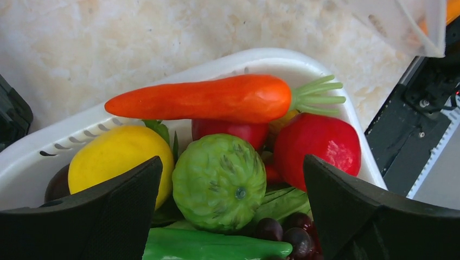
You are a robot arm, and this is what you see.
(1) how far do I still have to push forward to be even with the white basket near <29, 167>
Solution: roughly 1.2 cm
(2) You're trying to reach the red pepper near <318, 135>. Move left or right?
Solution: right
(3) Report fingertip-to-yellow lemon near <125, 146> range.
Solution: roughly 7.9 cm
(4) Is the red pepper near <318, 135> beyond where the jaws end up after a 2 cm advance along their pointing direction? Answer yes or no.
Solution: yes
